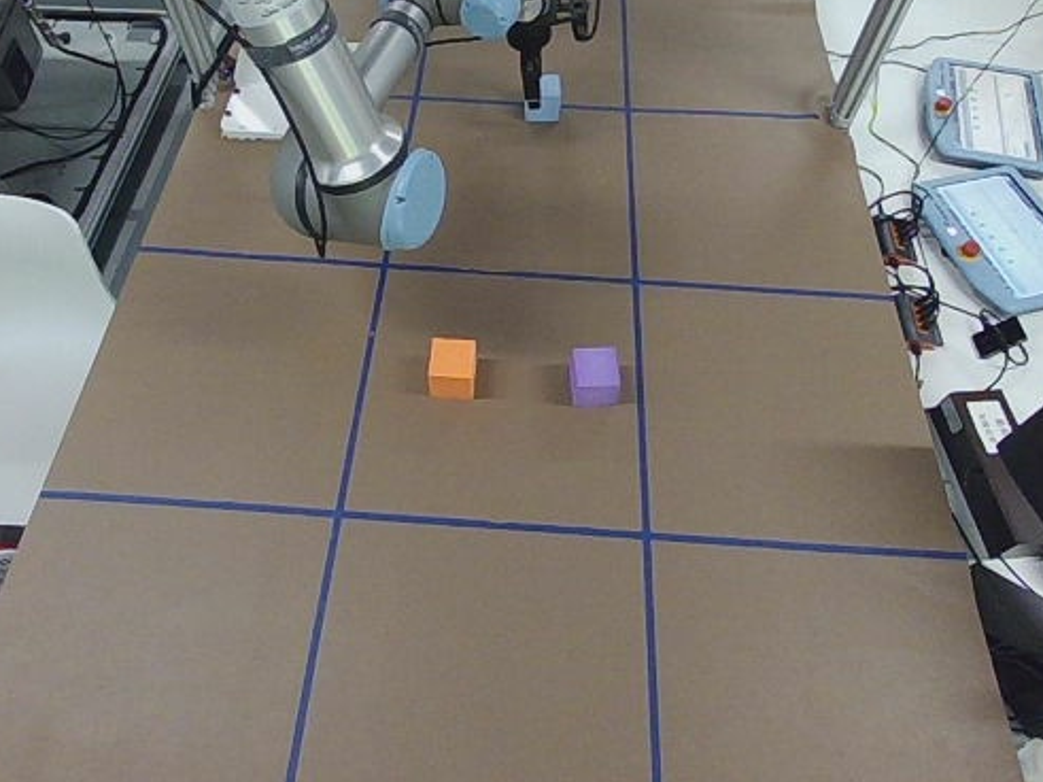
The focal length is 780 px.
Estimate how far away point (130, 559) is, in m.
0.98
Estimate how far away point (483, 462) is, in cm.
105.9
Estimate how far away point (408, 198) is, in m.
0.85
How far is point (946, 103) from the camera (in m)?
1.57
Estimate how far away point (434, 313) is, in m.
1.20
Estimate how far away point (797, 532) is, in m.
1.01
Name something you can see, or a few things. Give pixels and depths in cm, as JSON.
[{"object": "small electronics board", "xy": [914, 292], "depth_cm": 130.0}]
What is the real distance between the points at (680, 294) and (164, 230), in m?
0.84
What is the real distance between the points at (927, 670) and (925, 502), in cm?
21.1
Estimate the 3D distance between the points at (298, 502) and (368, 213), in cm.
41.3
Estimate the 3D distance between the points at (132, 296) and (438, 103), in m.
0.64
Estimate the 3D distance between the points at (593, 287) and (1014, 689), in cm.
74.4
